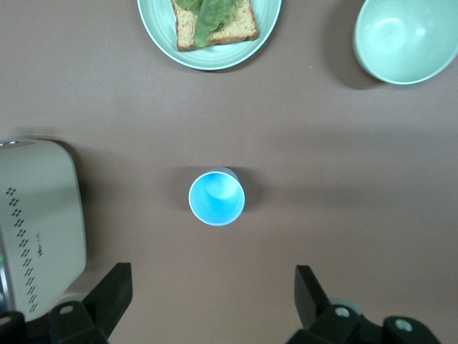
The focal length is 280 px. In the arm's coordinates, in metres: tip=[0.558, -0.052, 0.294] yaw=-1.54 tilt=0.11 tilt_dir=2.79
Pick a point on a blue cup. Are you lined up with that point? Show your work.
Blue cup: at (217, 195)
Going straight down, the gripper lands at: (232, 178)
Error right in the image ~ -0.026 m
Error up in the image ~ -0.029 m
Image right, in the arm's axes = (cos(yaw), sin(yaw)) = (cos(-1.54), sin(-1.54)) = (0.031, -1.000)
Image up, in the arm's axes = (-sin(yaw), cos(yaw)) = (1.000, 0.031)
Move = error right * image right + error up * image up = -0.026 * (0.031, -1.000) + (-0.029) * (1.000, 0.031) = (-0.030, 0.025) m
Goal = tip + move = (0.558, -0.052) + (-0.030, 0.025) = (0.528, -0.027) m
Length of the move = sqrt((-0.030)**2 + 0.025**2) = 0.039 m
Lined up (within 0.02 m)? 0.039 >= 0.02, so no
